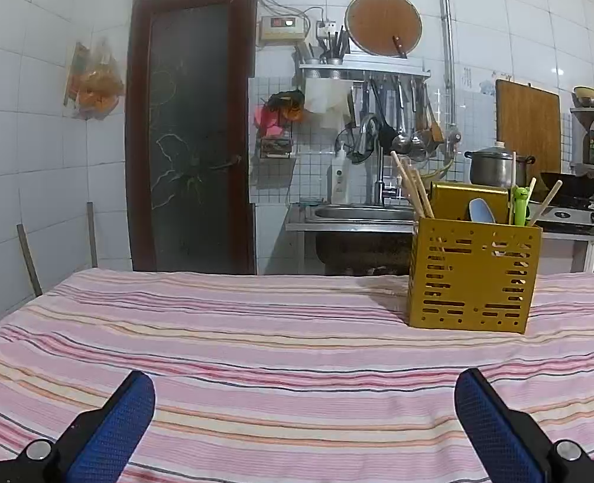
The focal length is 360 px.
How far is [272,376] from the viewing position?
0.990 ft

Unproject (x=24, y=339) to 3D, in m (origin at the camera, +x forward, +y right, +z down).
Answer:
(0.313, -0.306, 0.101)

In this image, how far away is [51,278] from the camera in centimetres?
135.8

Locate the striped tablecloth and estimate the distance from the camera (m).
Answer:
[244,368], 0.312 m

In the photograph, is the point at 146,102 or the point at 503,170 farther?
the point at 146,102

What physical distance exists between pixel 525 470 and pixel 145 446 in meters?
0.233

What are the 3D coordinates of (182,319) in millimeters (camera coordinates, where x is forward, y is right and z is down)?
(407, -135, 90)

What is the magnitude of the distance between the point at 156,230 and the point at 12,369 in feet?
5.141

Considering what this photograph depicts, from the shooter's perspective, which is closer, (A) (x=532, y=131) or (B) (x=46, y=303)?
(B) (x=46, y=303)

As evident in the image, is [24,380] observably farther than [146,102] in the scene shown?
No

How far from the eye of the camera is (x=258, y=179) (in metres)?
1.671

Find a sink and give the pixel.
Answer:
(349, 215)

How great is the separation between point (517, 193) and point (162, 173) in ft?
5.313

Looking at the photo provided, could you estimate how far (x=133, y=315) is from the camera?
1.349 ft

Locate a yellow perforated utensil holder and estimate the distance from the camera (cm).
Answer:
(473, 280), 37.8 cm

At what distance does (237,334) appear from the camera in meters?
0.376

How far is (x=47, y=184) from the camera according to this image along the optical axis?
1336 millimetres

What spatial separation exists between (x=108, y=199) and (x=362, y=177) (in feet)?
4.150

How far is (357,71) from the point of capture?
1501 mm

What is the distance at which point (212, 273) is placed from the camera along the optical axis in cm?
178.9
